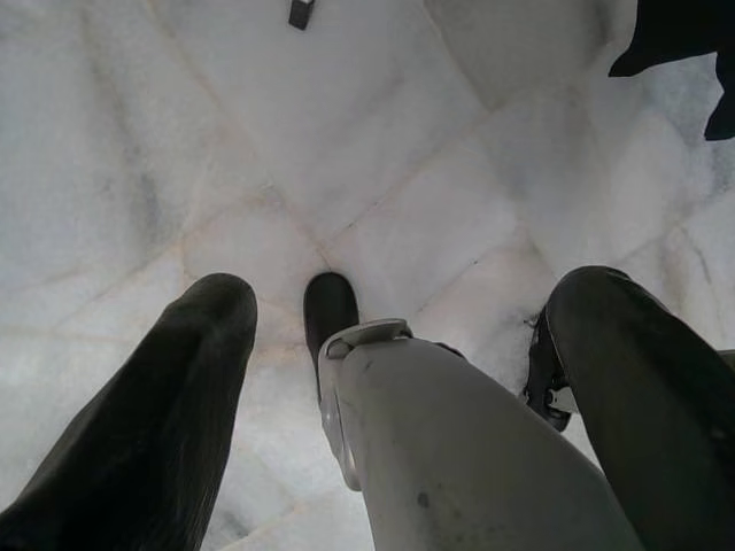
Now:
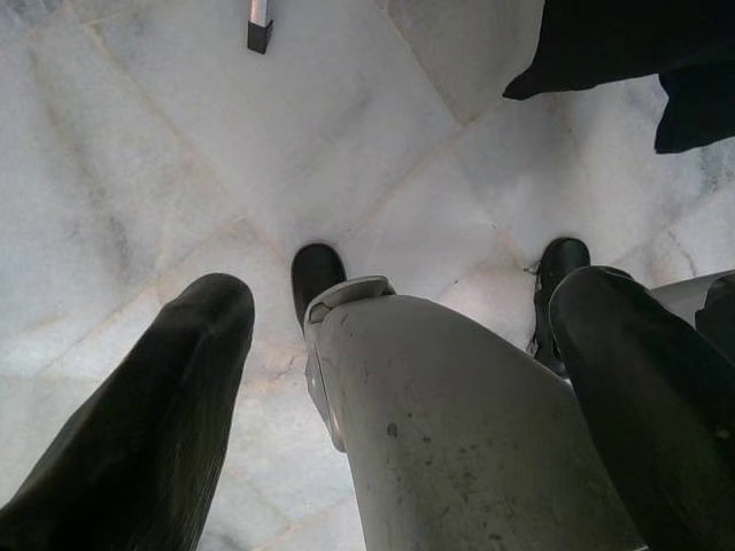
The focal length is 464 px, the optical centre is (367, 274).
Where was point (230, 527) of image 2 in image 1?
[233, 504]
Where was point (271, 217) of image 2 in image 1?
[299, 186]
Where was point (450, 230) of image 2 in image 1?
[472, 211]
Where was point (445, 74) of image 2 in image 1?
[473, 61]
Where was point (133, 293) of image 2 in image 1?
[157, 252]
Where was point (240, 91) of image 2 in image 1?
[279, 63]
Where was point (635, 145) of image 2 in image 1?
[650, 141]
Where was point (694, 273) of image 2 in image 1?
[705, 270]
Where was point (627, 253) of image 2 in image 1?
[641, 245]
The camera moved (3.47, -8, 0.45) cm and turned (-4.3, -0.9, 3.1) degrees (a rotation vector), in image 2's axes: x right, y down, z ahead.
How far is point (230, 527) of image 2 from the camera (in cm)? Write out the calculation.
In image 1: (233, 504)
Lens distortion: small
With the camera's turn undone = (233, 504) rotated by (4.3, 0.9, -3.1) degrees = (256, 468)
Parallax in y = 468 - 527 = -59 px
Pixels from centre = 468 - 274 = 194 px
Depth = (focal length * move down - pixels from centre * move ahead) / parallax = (464 * (-8) - 194 * 0.45) / (-59) = (-3712 - 87.3) / (-59) = -3799.3 / (-59) = 64.4 cm
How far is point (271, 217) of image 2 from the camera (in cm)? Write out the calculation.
In image 1: (299, 186)
Lens distortion: small
With the camera's turn undone = (299, 186) rotated by (4.3, 0.9, -3.1) degrees = (300, 153)
Parallax in y = 153 - 217 = -64 px
Pixels from centre = 153 - 274 = -121 px
Depth = (focal length * move down - pixels from centre * move ahead) / parallax = (464 * (-8) - (-121) * 0.45) / (-64) = (-3712 - (-54.45)) / (-64) = -3657.55 / (-64) = 57.1 cm
